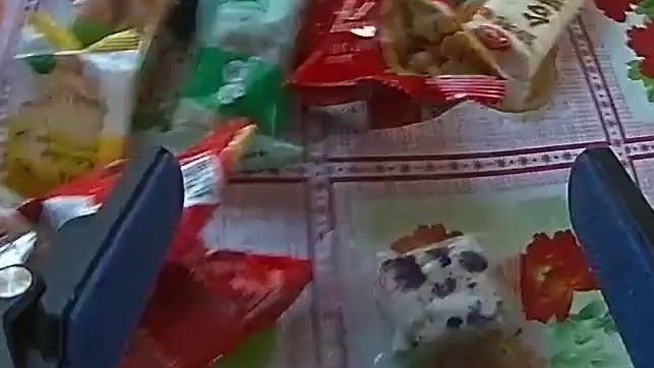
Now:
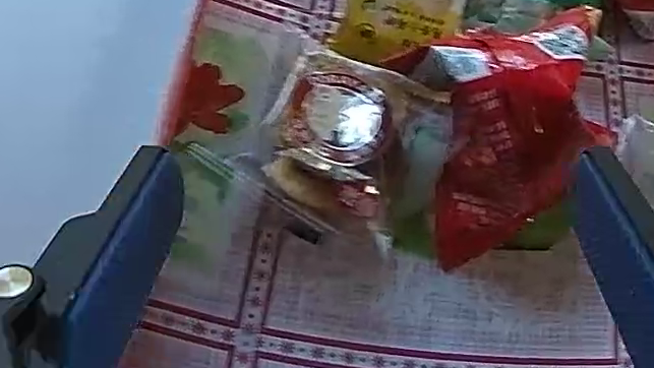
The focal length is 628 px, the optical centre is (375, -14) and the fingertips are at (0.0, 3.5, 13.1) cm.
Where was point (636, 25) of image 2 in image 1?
[336, 119]
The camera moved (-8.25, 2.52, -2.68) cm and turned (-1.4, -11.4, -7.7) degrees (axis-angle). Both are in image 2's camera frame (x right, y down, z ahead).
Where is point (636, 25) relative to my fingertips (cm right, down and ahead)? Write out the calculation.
In image 1: (336, 119)
Lens distortion: too large to triangulate
Estimated depth ≈ 23.9 cm
Right of the camera ≈ 10.6 cm
Down from the camera ≈ 1.6 cm
Offset = (right, down, depth) - fingertips = (10.6, 1.6, 23.9) - (0.0, 3.5, 13.1) = (10.6, -1.9, 10.8) cm
Between the fingers? no
